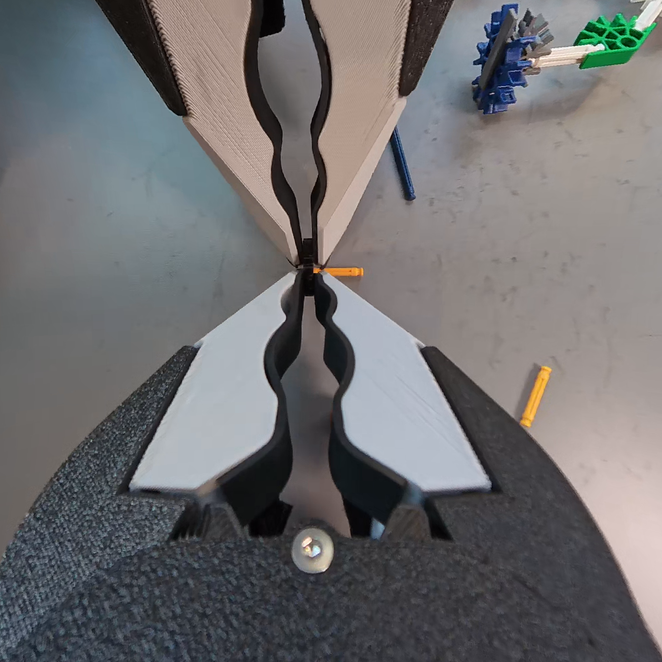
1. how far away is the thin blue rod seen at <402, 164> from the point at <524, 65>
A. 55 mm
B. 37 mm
A. 55 mm
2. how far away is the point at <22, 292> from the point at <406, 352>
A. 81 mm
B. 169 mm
B. 169 mm
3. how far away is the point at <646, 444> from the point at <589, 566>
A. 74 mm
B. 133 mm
B. 133 mm
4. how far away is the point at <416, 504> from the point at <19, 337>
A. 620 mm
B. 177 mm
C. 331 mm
B. 177 mm
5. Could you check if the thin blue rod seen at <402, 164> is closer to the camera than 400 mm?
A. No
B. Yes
B. Yes
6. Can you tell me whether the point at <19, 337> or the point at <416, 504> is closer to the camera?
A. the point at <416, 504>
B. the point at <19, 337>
A. the point at <416, 504>
